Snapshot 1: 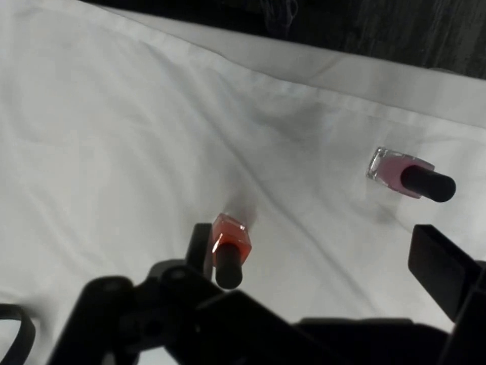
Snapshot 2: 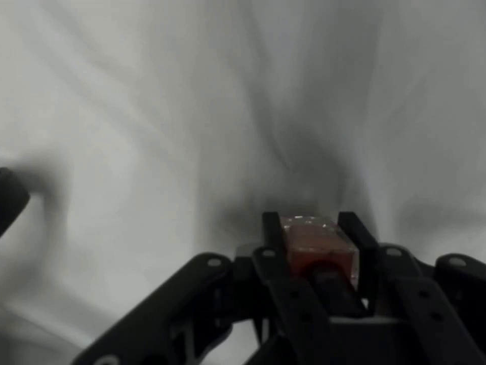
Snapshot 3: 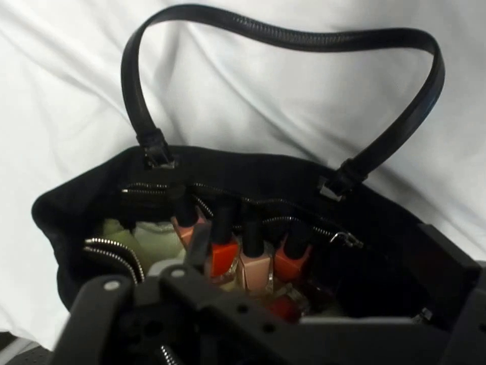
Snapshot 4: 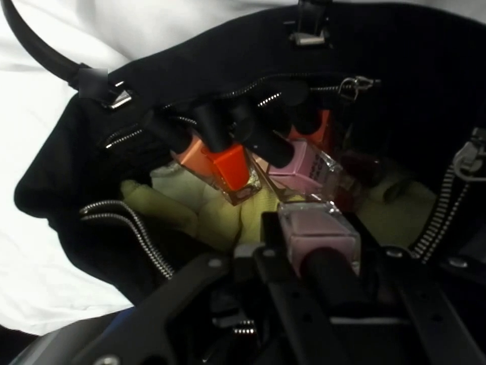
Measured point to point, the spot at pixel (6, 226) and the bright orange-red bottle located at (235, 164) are 15 inches apart.
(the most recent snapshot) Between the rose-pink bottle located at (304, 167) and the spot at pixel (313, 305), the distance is 6 inches.
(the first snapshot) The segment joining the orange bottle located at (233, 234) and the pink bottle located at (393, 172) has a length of 5 inches.
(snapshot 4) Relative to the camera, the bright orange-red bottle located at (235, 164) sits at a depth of 10 inches.
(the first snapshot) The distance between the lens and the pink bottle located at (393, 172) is 11 inches.
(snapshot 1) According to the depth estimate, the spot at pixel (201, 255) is 5 inches from the camera.
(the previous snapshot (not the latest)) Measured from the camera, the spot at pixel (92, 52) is 13 inches away.
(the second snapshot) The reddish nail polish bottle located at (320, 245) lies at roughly 6 inches from the camera.
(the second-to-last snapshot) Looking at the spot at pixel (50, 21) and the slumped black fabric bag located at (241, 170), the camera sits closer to the slumped black fabric bag located at (241, 170).
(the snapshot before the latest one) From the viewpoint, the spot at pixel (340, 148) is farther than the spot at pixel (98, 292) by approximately 8 inches.
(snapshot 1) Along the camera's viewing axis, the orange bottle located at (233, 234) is 10 inches out.
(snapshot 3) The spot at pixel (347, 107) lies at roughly 12 inches from the camera.
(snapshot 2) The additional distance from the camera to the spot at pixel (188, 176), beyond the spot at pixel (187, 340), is 3 inches.
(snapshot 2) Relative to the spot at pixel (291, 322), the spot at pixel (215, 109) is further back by 3 inches.
